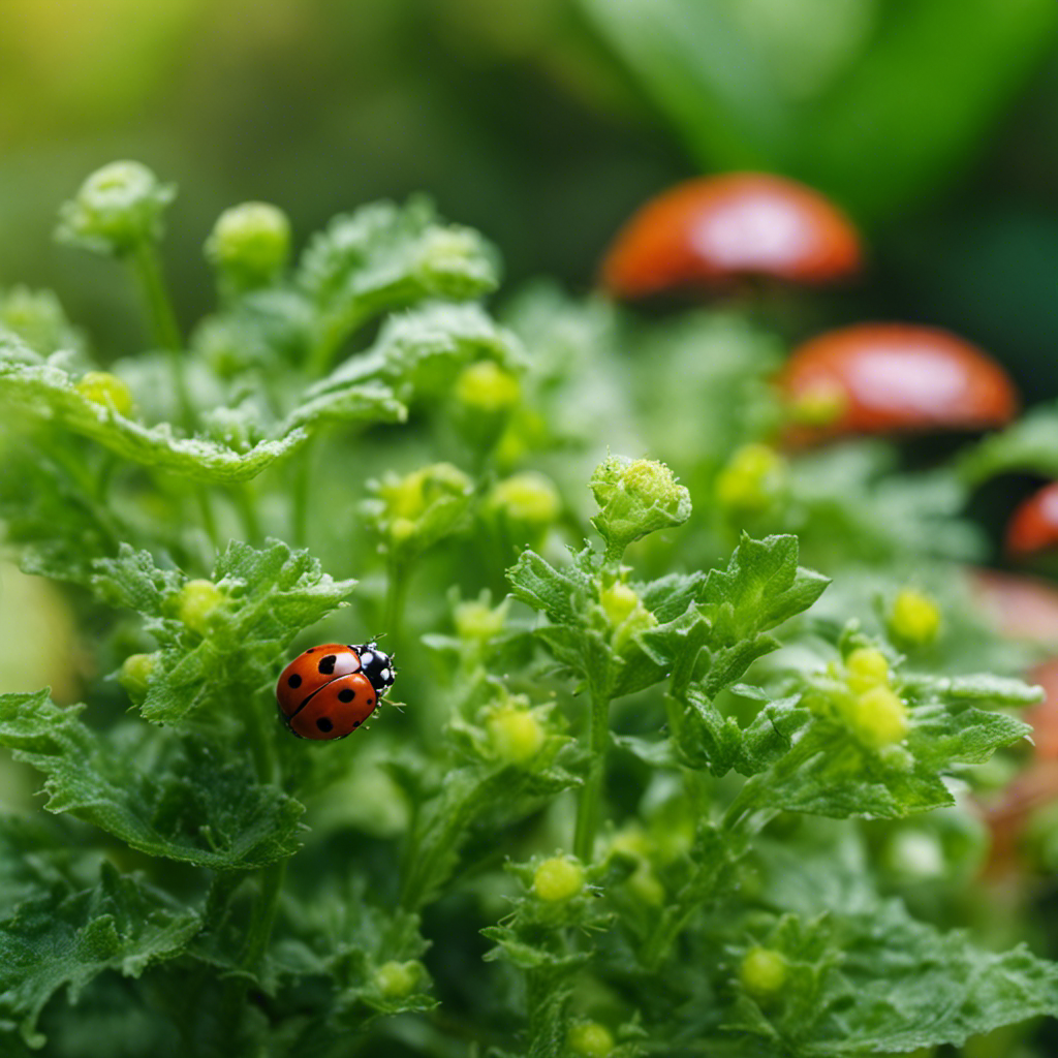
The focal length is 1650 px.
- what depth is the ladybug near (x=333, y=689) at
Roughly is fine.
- 0.10 m
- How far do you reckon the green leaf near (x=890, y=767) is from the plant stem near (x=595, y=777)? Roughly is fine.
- 0.02 m
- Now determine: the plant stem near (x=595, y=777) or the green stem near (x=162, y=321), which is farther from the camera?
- The green stem
